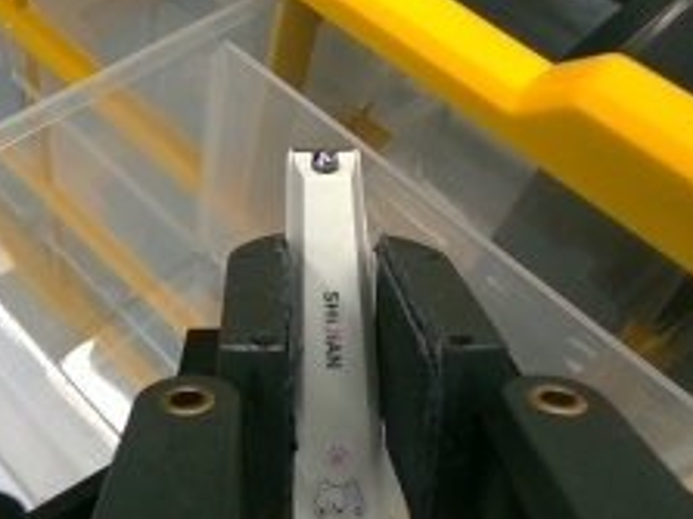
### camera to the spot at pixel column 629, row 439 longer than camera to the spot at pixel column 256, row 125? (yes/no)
no

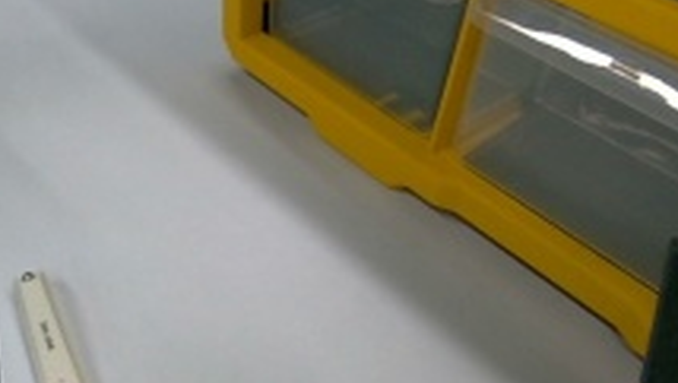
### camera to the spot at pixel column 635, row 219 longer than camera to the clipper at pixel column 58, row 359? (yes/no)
yes

